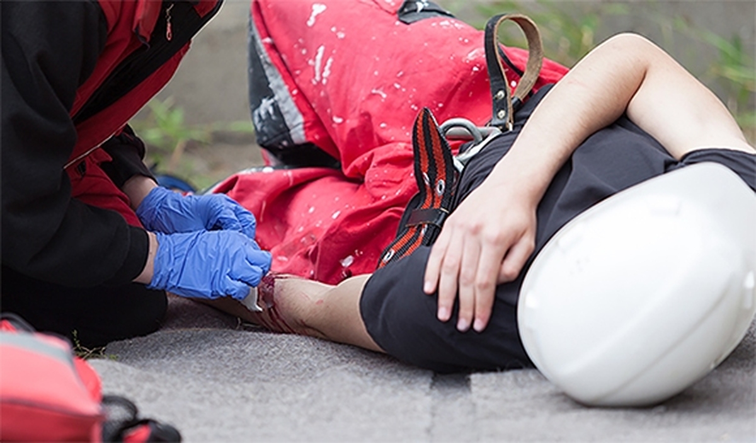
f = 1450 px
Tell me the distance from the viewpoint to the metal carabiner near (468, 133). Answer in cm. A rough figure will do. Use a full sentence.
From the viewpoint of this photo, the metal carabiner near (468, 133) is 216 cm away.
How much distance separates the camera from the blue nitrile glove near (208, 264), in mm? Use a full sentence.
From the viewpoint of this photo, the blue nitrile glove near (208, 264) is 2039 mm away.
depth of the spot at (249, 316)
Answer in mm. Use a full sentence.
Looking through the camera, the spot at (249, 316) is about 2229 mm away.
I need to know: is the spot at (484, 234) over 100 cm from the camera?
yes
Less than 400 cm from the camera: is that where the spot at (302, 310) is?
yes
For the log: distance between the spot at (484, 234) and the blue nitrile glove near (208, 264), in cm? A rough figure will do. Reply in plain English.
Straight-line distance, the spot at (484, 234) to the blue nitrile glove near (208, 264): 45 cm.
